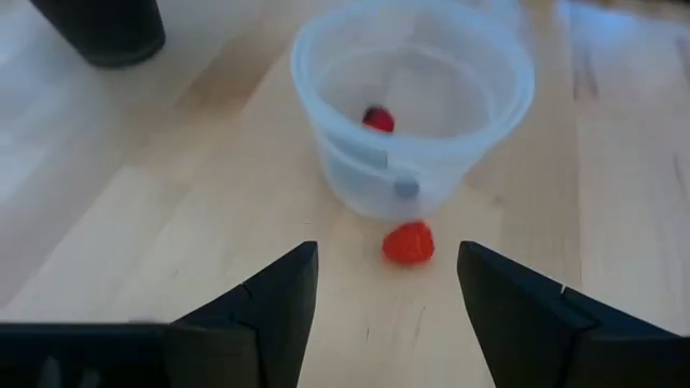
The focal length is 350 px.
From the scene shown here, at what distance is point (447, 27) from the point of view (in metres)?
0.189

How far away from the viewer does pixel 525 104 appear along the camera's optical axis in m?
0.153

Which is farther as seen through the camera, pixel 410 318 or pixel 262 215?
pixel 262 215

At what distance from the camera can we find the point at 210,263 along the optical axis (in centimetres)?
19.1

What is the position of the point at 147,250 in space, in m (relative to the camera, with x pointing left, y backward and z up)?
(0.111, -0.192, -0.029)

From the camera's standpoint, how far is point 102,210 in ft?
0.665

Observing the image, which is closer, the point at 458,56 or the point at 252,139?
the point at 458,56

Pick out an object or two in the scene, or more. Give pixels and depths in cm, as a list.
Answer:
- red berry [410, 243]: 18.8 cm

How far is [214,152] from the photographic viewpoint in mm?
231

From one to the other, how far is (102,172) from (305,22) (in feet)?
0.688

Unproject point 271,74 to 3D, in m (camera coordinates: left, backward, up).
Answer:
(0.061, -0.275, 0.097)

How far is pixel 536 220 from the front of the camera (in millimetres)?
220

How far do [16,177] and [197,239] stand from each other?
4.83 inches

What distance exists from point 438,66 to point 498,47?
0.137 ft

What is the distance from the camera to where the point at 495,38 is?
0.175 metres

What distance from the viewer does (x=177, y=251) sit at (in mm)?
193

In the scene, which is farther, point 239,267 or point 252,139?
point 252,139
